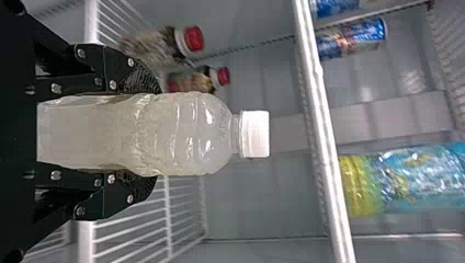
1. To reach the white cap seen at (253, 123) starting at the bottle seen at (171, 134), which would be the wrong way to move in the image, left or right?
left
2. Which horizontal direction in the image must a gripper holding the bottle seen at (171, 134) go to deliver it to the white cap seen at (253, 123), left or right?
right
